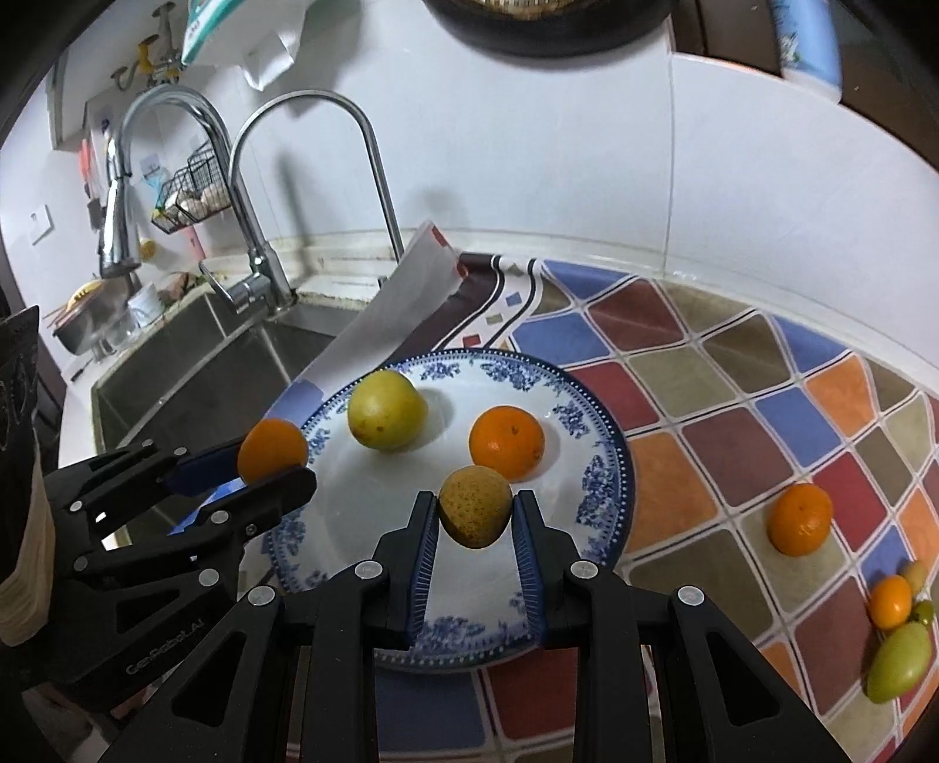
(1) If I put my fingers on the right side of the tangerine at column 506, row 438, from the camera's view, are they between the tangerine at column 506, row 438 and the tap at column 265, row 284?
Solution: No.
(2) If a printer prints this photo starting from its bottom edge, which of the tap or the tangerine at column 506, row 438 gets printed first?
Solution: The tangerine.
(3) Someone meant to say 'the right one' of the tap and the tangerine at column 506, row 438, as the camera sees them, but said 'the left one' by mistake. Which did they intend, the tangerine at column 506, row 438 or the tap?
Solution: The tangerine.
